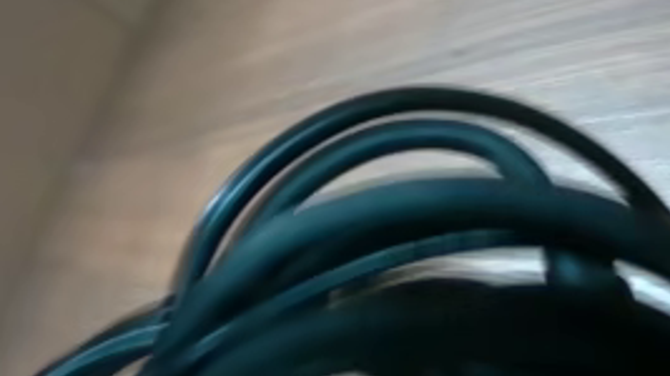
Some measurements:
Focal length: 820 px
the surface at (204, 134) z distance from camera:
66 cm
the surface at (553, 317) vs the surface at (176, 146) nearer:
the surface at (553, 317)
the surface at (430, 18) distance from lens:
48 cm
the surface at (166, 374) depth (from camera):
8 cm
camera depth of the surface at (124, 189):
75 cm
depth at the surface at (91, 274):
72 cm
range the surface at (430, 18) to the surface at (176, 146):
29 cm
